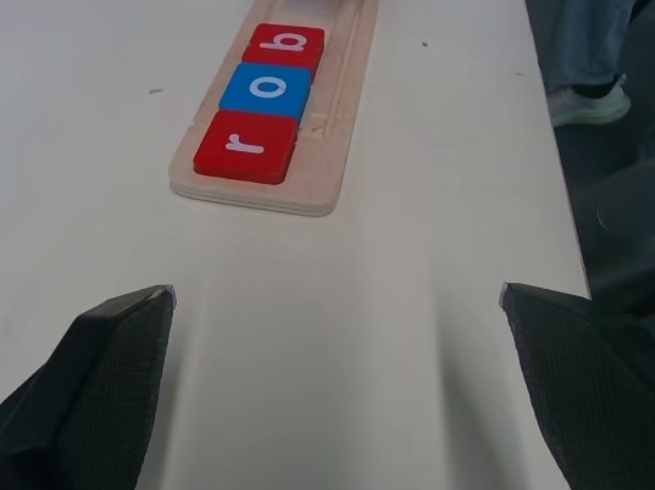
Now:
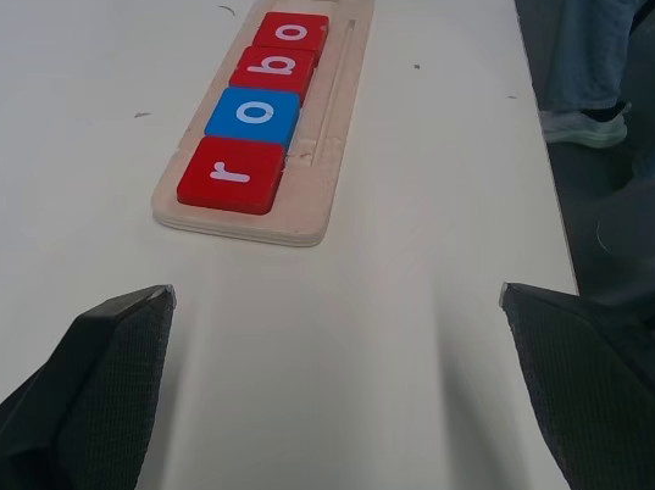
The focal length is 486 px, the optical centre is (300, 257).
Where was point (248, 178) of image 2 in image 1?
[262, 149]
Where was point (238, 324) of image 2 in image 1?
[255, 288]
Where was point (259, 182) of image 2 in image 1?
[272, 153]
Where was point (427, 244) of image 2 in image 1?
[434, 214]
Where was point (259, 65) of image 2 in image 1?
[271, 41]
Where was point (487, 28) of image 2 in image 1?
[494, 5]
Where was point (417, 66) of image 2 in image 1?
[425, 44]
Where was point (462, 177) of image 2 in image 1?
[468, 150]
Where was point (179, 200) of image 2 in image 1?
[196, 170]
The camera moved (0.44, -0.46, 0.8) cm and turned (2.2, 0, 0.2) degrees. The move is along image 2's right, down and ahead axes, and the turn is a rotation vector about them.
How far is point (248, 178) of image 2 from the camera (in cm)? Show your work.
In image 1: (262, 149)
Lens distortion: small
Corrected for the turn = (262, 149) rotated by (-2.2, 0, -0.2) degrees = (262, 169)
Parallax in x = 262 - 248 = 14 px
Pixels from centre = 262 - 300 = -38 px
Depth = (focal length × move right - pixels from centre × move ahead) / parallax = (486 × 0.44 - (-38) × 0.8) / 14 = (213.84 - (-30.4)) / 14 = 244.24 / 14 = 17.4 cm
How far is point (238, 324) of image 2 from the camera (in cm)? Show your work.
In image 1: (255, 288)
Lens distortion: small
Corrected for the turn = (255, 288) rotated by (-2.2, 0, -0.2) degrees = (255, 307)
Parallax in x = 255 - 238 = 17 px
Pixels from centre = 255 - 300 = -45 px
Depth = (focal length × move right - pixels from centre × move ahead) / parallax = (486 × 0.44 - (-45) × 0.8) / 17 = (213.84 - (-36)) / 17 = 249.84 / 17 = 14.7 cm
